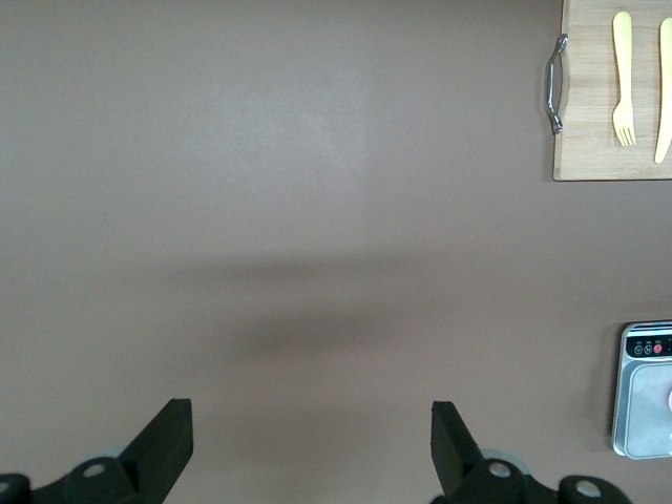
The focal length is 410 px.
[request] Give me the depth of the spot at pixel (x=387, y=327). Report lengths in millimeters.
[reply] 541
[request] What distance is there between the spot at pixel (x=423, y=398) and the spot at pixel (x=244, y=439) (millimeters)?
[reply] 251
[request] Depth to the spot at pixel (x=244, y=439), please. Report lengths in millimeters.
[reply] 547
